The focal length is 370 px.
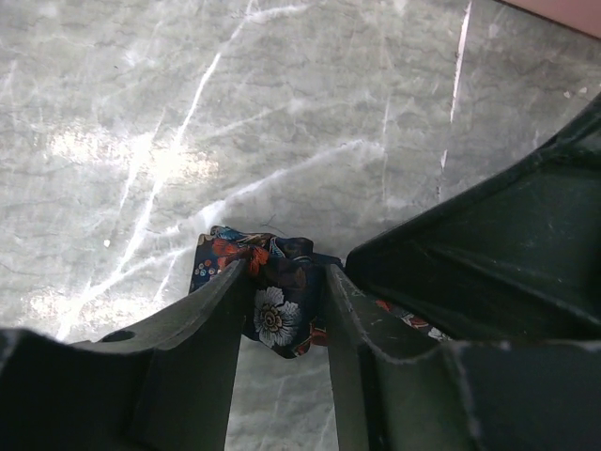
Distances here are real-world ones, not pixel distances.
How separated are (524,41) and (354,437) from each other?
21.8cm

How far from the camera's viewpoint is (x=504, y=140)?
0.650ft

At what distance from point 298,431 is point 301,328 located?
76mm

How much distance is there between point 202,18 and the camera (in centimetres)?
16.5

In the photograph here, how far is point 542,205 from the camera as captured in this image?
3.70 inches

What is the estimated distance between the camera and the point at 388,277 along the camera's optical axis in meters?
0.128

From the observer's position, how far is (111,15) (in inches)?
6.23

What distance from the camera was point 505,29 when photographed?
194 millimetres

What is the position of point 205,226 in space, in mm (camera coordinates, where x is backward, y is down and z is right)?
(-171, 0, -44)

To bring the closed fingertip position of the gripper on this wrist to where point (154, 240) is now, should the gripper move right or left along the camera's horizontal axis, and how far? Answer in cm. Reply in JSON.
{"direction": "left", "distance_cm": 6.0}

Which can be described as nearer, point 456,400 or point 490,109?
point 456,400

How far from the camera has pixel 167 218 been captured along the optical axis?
0.550ft

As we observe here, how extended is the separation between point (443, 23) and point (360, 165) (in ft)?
0.284

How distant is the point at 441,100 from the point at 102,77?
0.163 metres

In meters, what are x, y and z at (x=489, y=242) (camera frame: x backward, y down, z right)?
(-0.106, 0.004, 0.055)

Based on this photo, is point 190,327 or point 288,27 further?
point 288,27

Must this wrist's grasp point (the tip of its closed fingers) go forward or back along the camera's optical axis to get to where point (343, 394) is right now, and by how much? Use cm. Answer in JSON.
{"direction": "back", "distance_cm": 5.7}

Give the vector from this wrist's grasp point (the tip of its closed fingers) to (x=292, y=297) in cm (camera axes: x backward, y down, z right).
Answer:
(0.3, 1.0, 0.3)

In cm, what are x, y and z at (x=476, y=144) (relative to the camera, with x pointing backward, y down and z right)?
(-19.5, -4.5, 9.5)

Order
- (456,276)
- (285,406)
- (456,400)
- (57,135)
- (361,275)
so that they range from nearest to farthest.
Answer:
(456,400)
(456,276)
(361,275)
(57,135)
(285,406)

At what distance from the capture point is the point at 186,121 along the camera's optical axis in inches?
6.56

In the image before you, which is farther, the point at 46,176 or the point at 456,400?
the point at 46,176

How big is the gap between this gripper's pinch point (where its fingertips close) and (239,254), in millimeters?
20

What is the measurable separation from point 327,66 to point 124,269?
0.135 m

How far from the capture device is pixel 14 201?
0.510 ft

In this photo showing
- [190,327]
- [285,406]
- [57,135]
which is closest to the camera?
[190,327]

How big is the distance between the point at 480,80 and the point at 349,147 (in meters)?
0.082
